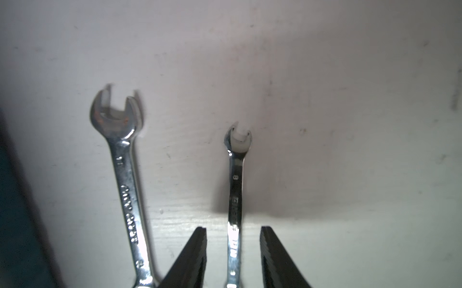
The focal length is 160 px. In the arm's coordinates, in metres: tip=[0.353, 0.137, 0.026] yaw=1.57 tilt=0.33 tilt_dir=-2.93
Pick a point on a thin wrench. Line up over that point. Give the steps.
Thin wrench: at (236, 179)
Where the gripper would land: (232, 222)
Error right in the picture ~ 0.002 m
Error up in the picture ~ 0.028 m
Picture right, in the arm's axes = (cos(yaw), sin(yaw)) = (cos(1.57), sin(1.57)) = (0.001, 1.000)
Picture up, in the arm's axes = (-sin(yaw), cos(yaw)) = (-1.000, 0.001)
Move = error right * picture right + error up * picture up = 0.002 * (0.001, 1.000) + 0.028 * (-1.000, 0.001) = (-0.028, 0.002) m
Target = tip + move = (0.353, 0.137) + (-0.028, 0.002) = (0.325, 0.139) m
Distance to move = sqrt((-0.028)**2 + 0.002**2) = 0.028 m
Lined up to begin with (within 0.02 m)? 0.028 >= 0.02, so no
